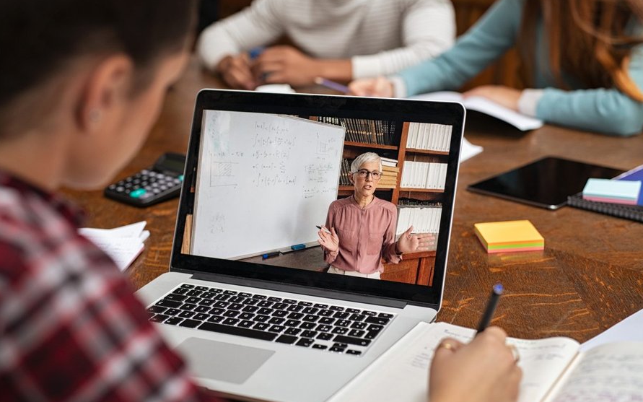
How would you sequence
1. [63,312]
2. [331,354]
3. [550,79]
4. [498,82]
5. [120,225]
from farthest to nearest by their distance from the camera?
1. [498,82]
2. [550,79]
3. [120,225]
4. [331,354]
5. [63,312]

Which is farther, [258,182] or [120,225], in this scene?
[120,225]

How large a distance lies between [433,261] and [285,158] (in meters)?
0.21

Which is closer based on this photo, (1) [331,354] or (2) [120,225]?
(1) [331,354]

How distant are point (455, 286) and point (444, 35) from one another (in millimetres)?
1434

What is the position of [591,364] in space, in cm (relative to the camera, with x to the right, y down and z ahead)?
(23, 14, 61)

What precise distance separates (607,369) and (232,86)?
148 cm

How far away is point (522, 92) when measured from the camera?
167 centimetres

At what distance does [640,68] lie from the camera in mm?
1501

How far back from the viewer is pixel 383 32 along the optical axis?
2.27 metres

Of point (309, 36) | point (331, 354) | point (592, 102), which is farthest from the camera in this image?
point (309, 36)

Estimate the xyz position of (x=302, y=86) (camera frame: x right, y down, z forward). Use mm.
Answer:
(-52, -304, 1874)

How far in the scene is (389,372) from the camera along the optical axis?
61 cm

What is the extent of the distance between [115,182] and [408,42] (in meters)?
1.22

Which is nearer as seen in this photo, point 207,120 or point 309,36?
point 207,120

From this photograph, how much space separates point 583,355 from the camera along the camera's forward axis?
2.08 feet

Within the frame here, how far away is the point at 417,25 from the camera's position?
2130 mm

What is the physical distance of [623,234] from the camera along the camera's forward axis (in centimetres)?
98

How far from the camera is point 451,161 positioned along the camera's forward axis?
0.77m

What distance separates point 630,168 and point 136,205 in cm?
85

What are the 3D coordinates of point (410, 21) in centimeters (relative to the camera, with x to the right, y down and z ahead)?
(27, -55, 215)

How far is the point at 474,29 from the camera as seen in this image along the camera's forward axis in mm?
1936

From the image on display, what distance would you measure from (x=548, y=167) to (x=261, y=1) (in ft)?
4.41
